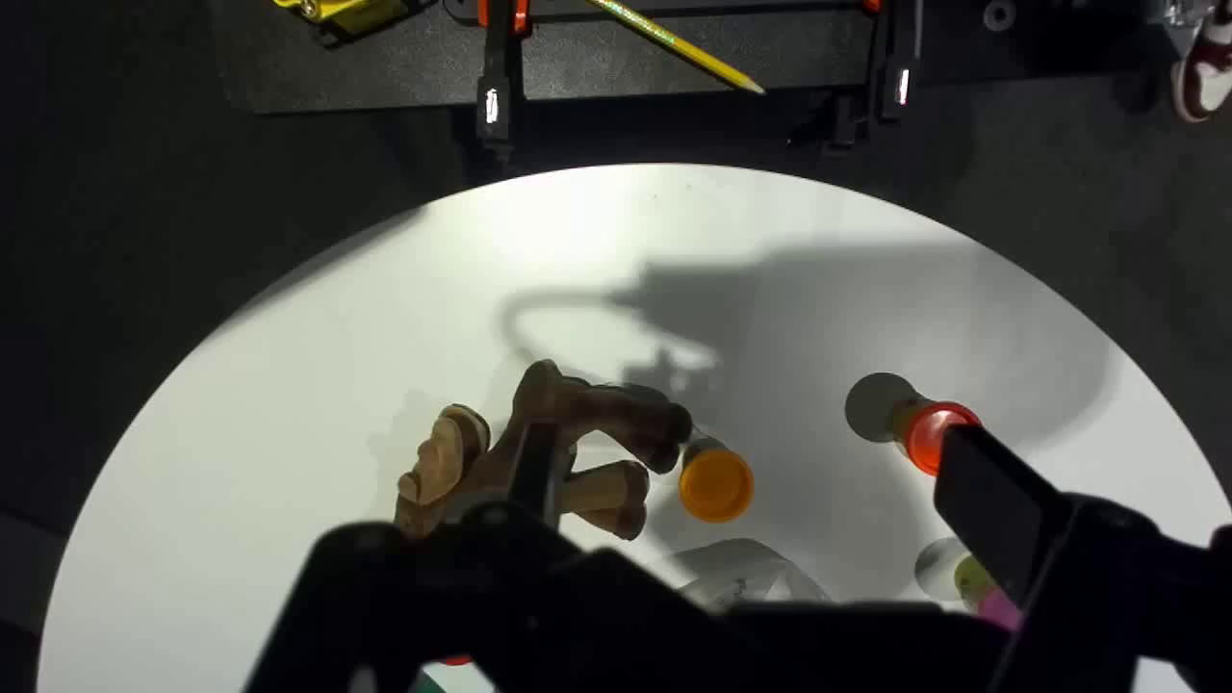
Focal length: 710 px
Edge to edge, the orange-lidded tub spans 5.3 cm.
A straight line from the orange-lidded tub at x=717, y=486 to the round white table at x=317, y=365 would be 30.4 cm long.
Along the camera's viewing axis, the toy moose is 47.4 cm out.
